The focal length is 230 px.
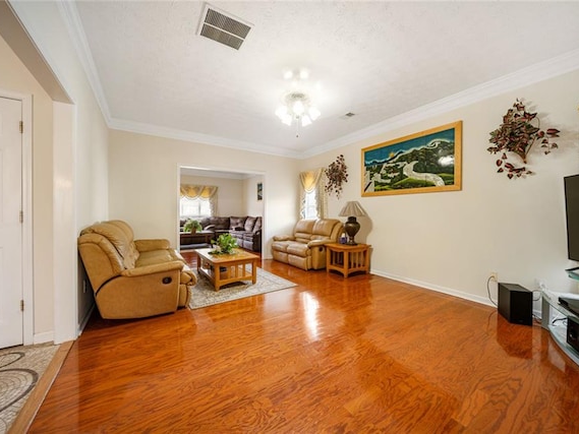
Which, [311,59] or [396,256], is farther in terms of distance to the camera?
[396,256]

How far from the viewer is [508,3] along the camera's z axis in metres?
1.72

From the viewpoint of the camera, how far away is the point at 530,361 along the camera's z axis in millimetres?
1763

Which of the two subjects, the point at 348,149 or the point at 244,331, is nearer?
the point at 244,331

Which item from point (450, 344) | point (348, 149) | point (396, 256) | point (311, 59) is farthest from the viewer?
point (348, 149)

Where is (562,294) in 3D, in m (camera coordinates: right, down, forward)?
(2.58, 0.73, 2.14)

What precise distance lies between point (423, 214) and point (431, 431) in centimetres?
292

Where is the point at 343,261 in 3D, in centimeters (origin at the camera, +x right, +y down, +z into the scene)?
(100, 83, 431)

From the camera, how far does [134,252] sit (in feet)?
11.5

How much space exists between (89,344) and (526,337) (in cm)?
392

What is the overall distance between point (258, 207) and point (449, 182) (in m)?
6.19

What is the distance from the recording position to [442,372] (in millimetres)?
1656

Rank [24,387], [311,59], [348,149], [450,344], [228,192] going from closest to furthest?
1. [24,387]
2. [450,344]
3. [311,59]
4. [348,149]
5. [228,192]

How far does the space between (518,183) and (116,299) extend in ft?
14.9

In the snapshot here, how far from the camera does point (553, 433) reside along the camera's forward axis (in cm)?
118

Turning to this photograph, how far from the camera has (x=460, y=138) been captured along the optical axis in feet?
10.2

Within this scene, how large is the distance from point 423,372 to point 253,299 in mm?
2056

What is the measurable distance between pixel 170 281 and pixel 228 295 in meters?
0.89

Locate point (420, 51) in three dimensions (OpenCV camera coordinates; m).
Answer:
(1.28, -1.62, 2.24)

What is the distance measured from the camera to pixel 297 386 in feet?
5.07

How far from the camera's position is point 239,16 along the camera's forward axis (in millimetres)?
1900

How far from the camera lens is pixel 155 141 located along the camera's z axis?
14.7ft

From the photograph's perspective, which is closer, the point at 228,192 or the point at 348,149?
the point at 348,149
